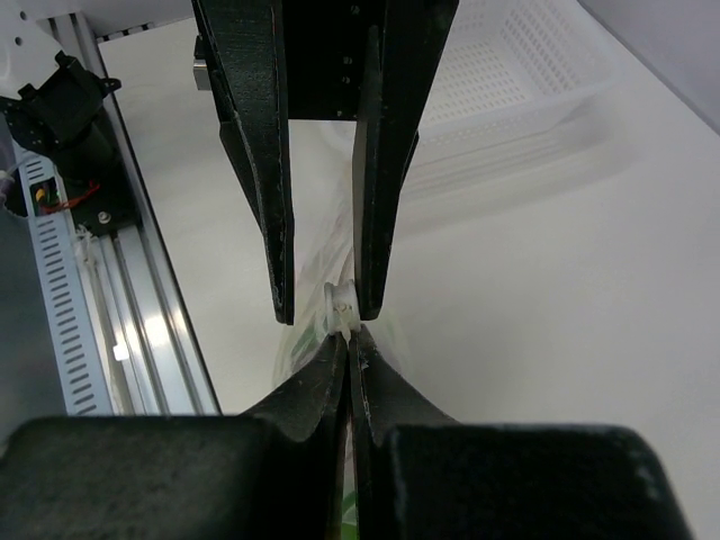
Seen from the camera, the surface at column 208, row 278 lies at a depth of 47.9cm.
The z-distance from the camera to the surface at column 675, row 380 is 43.6cm.
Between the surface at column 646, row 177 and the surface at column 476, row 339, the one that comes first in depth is the surface at column 476, row 339.
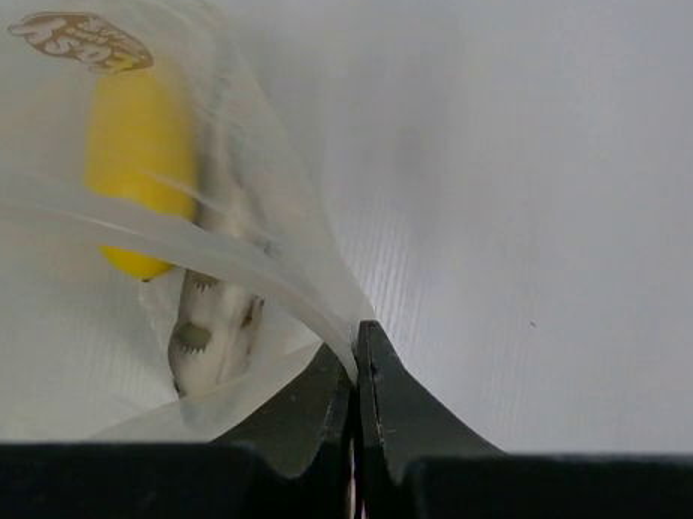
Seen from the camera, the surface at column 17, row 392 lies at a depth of 34.1cm.
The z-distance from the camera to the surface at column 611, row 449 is 40.5cm.
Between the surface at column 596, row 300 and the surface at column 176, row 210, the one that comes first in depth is the surface at column 176, row 210.
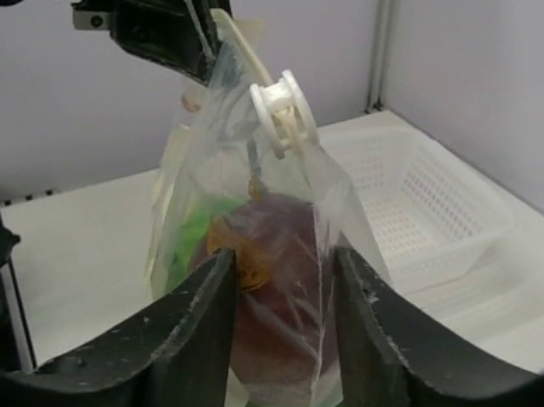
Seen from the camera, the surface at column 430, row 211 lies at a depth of 76.4cm.
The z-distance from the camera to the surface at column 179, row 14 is 24.3cm.
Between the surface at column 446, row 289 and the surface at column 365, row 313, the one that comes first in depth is the surface at column 365, row 313.
